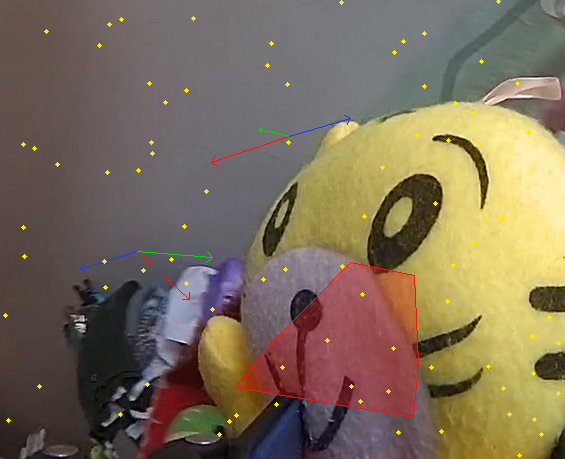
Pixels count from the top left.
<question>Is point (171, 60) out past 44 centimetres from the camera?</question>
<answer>Yes.</answer>
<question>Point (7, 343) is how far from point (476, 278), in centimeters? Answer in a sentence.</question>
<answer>Measured in 3D, the distance from point (476, 278) to point (7, 343) is 171.8 centimetres.</answer>
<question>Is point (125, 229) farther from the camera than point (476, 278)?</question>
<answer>Yes.</answer>
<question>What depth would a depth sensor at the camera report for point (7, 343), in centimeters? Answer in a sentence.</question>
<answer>The distance from the camera to point (7, 343) comes out to 161.6 centimetres.</answer>
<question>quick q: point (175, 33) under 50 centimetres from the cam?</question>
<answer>No.</answer>
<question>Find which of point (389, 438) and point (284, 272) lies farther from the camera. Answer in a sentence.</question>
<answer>Out of point (389, 438) and point (284, 272), the one further from the camera is point (284, 272).</answer>
